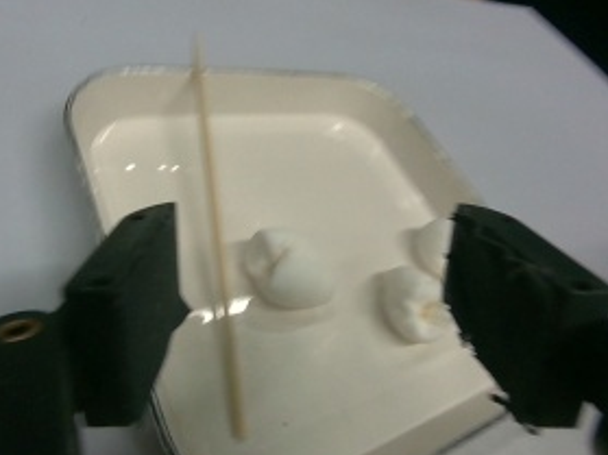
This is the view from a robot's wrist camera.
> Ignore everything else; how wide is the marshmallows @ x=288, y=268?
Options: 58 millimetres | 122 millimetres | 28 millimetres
28 millimetres
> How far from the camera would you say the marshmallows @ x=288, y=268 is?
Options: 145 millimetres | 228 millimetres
145 millimetres
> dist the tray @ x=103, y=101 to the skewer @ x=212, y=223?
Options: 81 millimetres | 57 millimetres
57 millimetres
